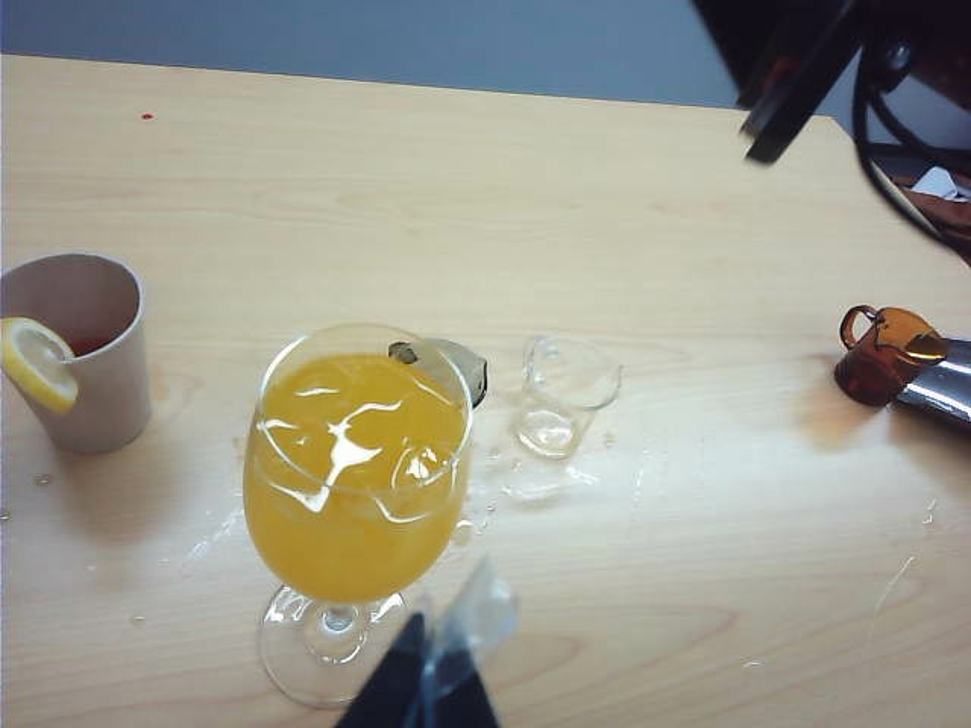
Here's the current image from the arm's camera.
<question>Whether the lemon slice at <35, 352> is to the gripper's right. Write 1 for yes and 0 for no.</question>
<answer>0</answer>
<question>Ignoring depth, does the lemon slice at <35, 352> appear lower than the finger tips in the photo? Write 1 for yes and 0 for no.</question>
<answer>0</answer>
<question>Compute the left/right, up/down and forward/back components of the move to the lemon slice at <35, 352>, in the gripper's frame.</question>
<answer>19.5 cm to the left, 6.3 cm down, 20.2 cm forward</answer>
